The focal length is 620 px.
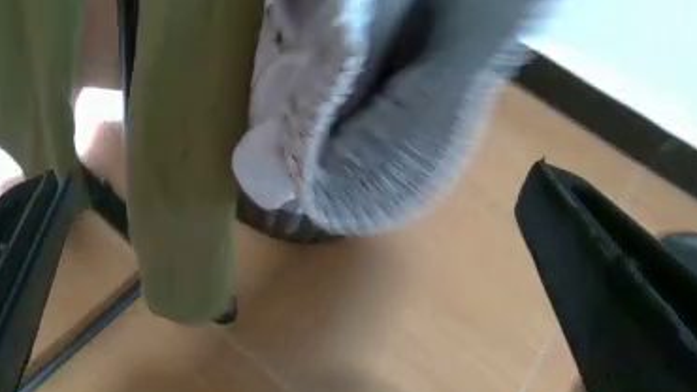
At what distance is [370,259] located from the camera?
101.6 centimetres

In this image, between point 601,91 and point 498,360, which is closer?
point 498,360

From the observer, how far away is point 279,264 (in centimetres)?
95.4

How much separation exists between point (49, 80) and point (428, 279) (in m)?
0.781

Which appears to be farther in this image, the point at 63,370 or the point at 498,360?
the point at 498,360

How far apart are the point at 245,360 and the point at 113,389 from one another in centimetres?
19.1

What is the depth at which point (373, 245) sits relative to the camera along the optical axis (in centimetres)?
103.7

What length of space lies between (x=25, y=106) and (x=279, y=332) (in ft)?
1.944

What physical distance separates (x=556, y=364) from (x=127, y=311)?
67.8 centimetres

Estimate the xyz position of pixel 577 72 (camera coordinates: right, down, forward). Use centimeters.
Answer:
(44.0, -24.2, 130.3)

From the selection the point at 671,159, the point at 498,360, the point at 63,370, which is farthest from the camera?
the point at 671,159

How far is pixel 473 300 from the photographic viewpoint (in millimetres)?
1045

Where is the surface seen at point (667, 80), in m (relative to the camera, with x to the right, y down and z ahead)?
(0.568, -0.209, 1.224)

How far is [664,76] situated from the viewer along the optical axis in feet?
4.021

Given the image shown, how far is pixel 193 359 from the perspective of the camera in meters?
0.798

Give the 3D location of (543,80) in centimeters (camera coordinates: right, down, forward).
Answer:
(38.7, -23.5, 134.0)

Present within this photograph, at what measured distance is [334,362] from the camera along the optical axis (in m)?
0.900

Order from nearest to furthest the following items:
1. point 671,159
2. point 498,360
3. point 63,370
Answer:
point 63,370, point 498,360, point 671,159

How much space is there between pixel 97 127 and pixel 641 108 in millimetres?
1016

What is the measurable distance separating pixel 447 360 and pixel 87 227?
1.906 feet

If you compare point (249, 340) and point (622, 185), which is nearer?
point (249, 340)

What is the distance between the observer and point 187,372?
2.581 ft

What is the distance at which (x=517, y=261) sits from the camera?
1118 millimetres
